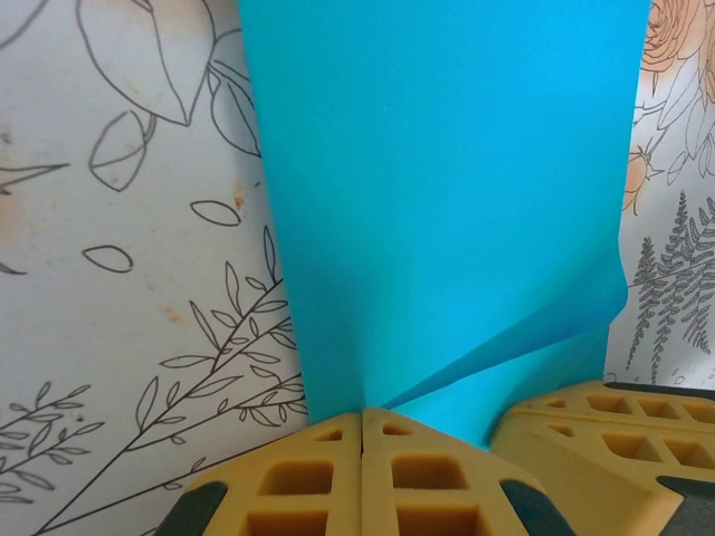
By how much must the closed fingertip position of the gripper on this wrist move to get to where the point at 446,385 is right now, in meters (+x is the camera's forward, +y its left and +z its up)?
(0.010, -0.020, 0.007)

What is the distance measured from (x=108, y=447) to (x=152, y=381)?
0.012 metres

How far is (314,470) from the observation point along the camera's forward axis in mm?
71

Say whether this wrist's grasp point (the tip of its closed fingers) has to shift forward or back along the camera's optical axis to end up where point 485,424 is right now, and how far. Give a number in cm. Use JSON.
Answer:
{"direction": "forward", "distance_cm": 2.2}

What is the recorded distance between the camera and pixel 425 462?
71 millimetres

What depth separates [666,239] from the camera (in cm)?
13.6

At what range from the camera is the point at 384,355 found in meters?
0.090

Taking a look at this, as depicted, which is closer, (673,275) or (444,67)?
(444,67)

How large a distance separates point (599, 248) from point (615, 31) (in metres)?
0.053

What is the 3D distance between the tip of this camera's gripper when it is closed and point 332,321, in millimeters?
29

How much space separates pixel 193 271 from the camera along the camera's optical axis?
66 millimetres

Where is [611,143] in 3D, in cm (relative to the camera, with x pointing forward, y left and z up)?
(10.7, -6.3, 3.0)

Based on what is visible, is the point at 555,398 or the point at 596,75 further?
the point at 555,398

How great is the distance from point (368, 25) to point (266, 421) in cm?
7.0

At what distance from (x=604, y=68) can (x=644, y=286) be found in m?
0.075

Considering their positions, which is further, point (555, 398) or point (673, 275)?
point (673, 275)

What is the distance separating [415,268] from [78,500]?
69 millimetres

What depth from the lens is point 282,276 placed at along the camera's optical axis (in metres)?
0.074

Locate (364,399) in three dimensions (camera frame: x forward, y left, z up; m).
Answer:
(0.091, -0.002, -0.027)

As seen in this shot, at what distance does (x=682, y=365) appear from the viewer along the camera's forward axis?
176mm

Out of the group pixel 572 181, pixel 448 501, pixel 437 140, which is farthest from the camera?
pixel 572 181

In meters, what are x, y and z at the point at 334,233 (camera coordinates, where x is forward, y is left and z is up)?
(0.075, 0.003, 0.006)

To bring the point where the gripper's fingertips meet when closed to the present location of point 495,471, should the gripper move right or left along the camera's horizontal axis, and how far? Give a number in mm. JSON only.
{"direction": "right", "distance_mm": 19}

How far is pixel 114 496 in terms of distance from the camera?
7.1cm

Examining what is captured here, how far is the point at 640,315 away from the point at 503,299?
72 mm

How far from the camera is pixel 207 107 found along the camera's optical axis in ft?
0.197

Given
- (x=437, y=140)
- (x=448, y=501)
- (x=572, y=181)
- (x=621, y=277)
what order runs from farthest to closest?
(x=621, y=277)
(x=572, y=181)
(x=437, y=140)
(x=448, y=501)
